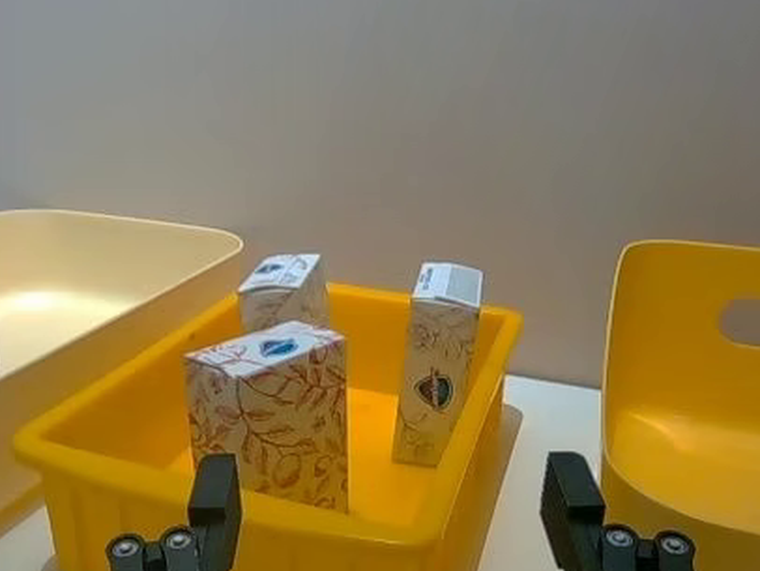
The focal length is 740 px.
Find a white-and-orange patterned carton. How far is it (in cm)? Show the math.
Location: (266, 395)
Opposite edges: (189, 416), (345, 416)
Size in pixels = 345 - 189 = 156 px
Real size ≈ 6.8 cm
Depth = focal length × real size / size in pixels = 740 × 6.8 / 156 = 32.3 cm
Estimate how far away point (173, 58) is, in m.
0.546
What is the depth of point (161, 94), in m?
0.560
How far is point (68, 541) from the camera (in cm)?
31.4
